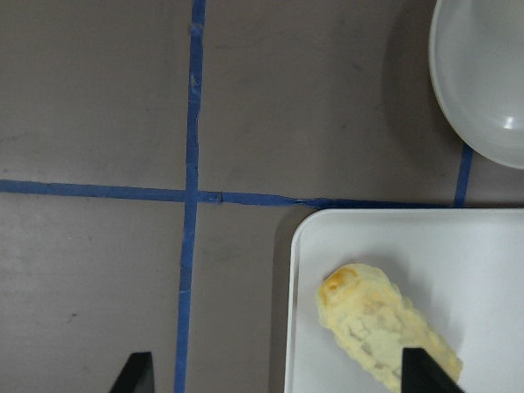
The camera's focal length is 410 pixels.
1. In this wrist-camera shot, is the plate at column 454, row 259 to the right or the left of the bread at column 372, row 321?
right
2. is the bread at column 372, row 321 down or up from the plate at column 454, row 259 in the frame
down
